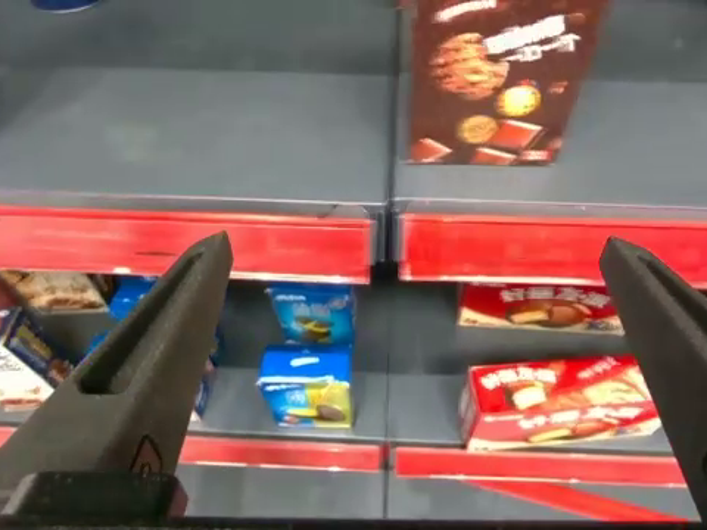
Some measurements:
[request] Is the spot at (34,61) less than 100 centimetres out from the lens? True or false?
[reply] true
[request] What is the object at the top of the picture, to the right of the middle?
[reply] It is a brown box with pictures of cookies on it.
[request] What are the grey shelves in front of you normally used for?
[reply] They are normally used for storing and displaying products.
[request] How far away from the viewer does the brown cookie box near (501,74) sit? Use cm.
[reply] 25.7
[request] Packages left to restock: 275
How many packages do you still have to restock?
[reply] There are 275 packages left to restock.
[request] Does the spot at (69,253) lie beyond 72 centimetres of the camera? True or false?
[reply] false
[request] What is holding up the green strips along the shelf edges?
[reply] The strips are red, on grey shelves.
